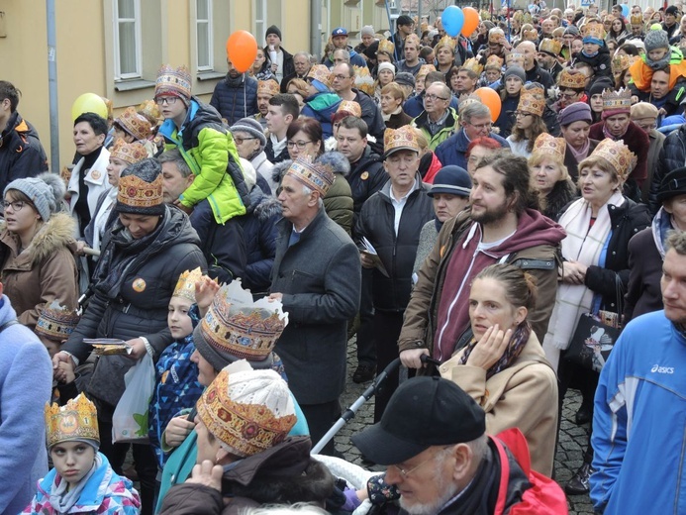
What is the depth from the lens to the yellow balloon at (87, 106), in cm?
941.4
